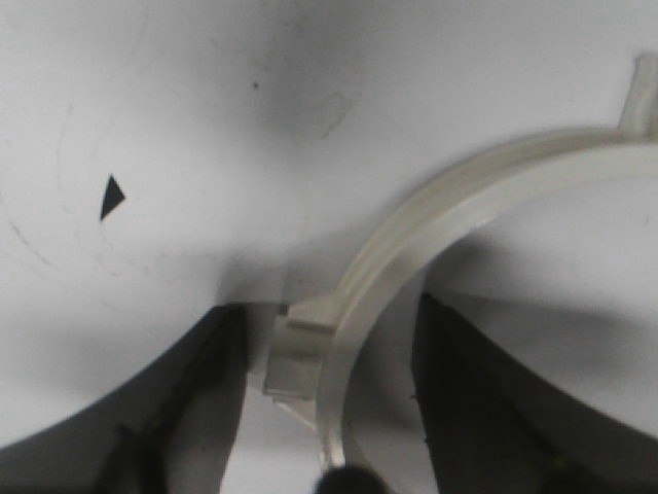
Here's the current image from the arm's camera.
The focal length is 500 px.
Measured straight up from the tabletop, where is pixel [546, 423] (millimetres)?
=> 55 millimetres
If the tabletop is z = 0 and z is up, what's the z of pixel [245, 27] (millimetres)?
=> 0 millimetres
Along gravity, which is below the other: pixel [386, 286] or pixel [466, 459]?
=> pixel [386, 286]
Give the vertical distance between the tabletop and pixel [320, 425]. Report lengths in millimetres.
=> 17 millimetres
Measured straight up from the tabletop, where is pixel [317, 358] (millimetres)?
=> 16 millimetres
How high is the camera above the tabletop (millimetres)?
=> 114 millimetres
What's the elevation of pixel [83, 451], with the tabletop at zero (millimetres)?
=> 60 millimetres
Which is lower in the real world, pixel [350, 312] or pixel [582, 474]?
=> pixel [350, 312]
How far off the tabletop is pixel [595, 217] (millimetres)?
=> 0 millimetres
